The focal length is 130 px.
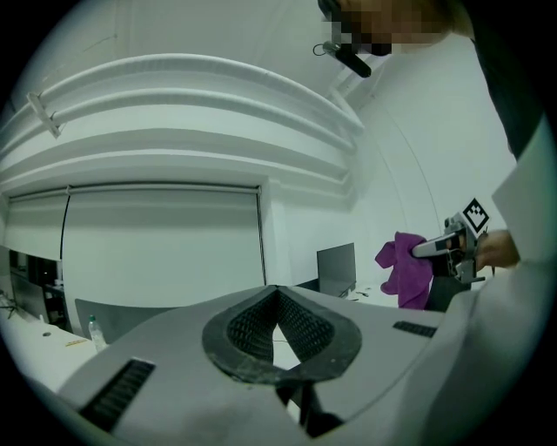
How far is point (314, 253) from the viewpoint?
1027mm

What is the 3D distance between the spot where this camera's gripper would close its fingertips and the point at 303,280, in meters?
0.918

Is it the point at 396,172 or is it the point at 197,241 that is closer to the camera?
the point at 197,241

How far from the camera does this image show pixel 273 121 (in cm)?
70.5

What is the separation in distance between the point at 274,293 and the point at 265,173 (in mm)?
958

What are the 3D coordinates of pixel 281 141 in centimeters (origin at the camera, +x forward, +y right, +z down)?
(97.5, 3.3, -65.6)

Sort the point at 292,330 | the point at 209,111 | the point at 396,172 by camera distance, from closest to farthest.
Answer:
the point at 292,330 < the point at 209,111 < the point at 396,172

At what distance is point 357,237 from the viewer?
1.336 metres

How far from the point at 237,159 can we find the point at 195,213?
496 millimetres

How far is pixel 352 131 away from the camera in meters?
0.794

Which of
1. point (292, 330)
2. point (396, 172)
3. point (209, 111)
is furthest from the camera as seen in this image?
point (396, 172)

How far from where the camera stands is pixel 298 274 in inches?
36.12

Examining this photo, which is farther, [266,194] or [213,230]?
[266,194]

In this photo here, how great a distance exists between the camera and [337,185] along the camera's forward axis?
4.654 feet

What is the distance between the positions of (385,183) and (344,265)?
0.980 m

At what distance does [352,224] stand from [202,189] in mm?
1529

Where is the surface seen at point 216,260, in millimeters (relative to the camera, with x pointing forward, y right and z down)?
(847, -426, 272)

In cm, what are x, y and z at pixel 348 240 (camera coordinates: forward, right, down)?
(128.7, 75.3, 20.2)

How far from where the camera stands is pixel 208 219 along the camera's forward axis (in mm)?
886

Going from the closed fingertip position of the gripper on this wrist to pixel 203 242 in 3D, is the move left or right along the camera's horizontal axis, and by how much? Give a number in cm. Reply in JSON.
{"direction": "left", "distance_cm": 52.3}

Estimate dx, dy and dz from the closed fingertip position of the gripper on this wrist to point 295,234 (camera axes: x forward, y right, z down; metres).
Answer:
(0.872, 0.127, 0.044)

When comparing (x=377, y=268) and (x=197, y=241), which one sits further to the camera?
(x=377, y=268)

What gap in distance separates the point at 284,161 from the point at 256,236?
68.6cm

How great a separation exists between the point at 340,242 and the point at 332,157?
3.017 feet

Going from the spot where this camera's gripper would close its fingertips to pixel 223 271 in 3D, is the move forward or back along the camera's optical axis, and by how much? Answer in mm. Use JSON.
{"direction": "forward", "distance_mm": 742}

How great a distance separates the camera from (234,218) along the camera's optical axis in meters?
0.980

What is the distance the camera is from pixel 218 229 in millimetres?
903
